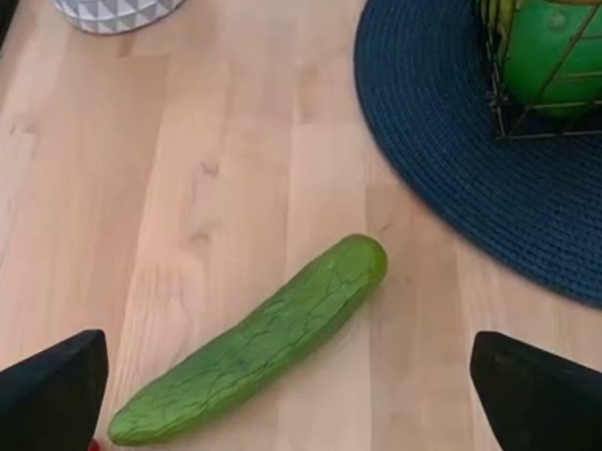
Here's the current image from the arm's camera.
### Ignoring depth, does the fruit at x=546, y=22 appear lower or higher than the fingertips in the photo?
higher

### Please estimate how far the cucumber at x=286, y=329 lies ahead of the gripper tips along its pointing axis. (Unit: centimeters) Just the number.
12.3

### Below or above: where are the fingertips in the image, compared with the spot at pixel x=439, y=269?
below

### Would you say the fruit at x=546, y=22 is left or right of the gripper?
right

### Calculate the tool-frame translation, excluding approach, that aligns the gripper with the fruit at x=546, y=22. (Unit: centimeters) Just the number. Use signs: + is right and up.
(13.0, 8.5)

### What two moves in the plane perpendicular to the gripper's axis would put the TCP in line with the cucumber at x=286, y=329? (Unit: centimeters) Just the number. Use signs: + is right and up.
(1.0, -5.4)

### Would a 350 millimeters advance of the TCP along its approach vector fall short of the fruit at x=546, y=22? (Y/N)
N

